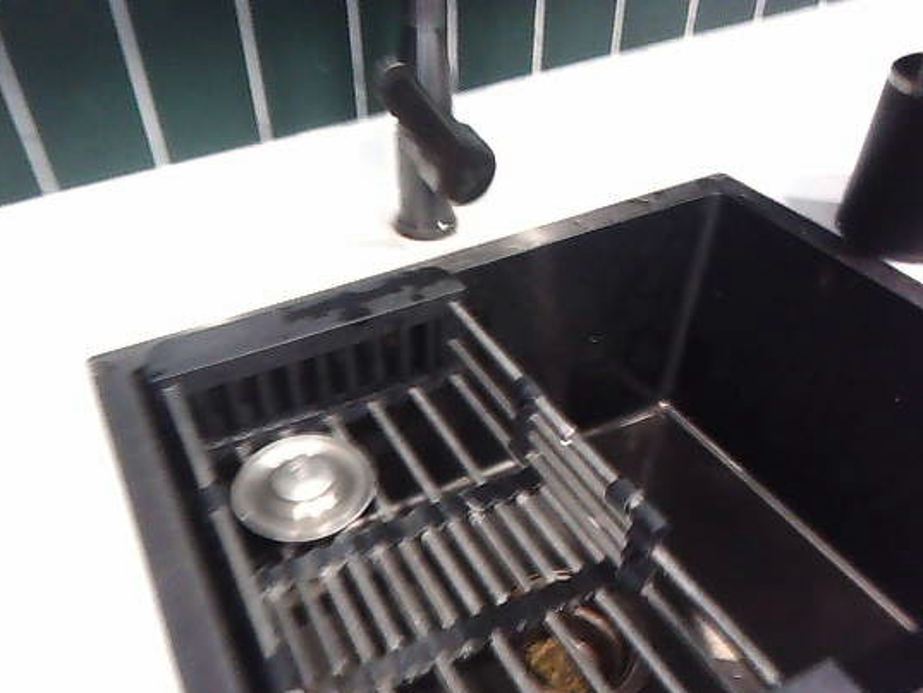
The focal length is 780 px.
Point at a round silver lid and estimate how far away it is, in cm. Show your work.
Location: (301, 489)
Opposite edges: (232, 487), (373, 487)
Span in pixels = 373 - 232 = 141 px
Actual span ≈ 8.6 cm
Depth = focal length · actual span / span in pixels = 780 · 8.6 / 141 = 47.6 cm
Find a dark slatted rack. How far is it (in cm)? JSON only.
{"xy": [375, 609], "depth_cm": 41.7}
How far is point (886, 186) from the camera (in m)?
0.503
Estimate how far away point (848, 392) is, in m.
0.536
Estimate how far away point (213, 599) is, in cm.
35.4
